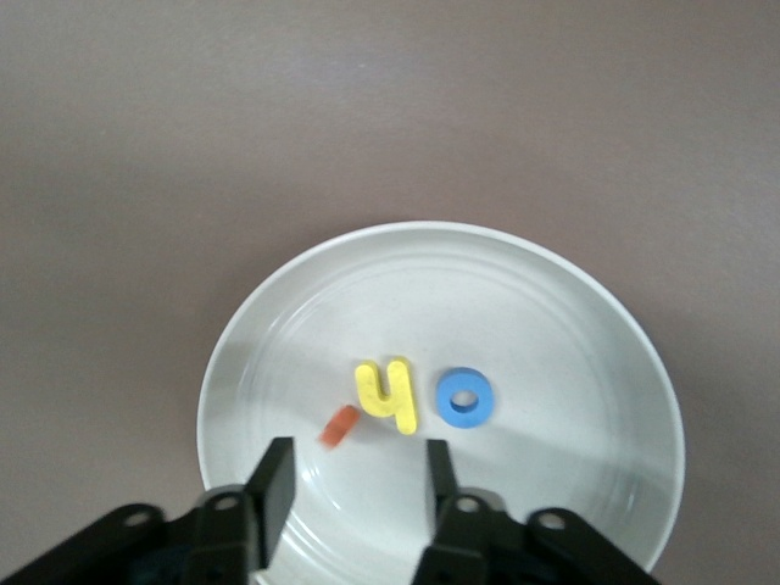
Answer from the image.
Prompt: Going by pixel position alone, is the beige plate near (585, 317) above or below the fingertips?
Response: above

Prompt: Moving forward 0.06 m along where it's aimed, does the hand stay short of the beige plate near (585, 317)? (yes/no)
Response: no

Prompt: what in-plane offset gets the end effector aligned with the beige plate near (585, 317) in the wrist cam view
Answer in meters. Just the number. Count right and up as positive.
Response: (0.09, 0.05)

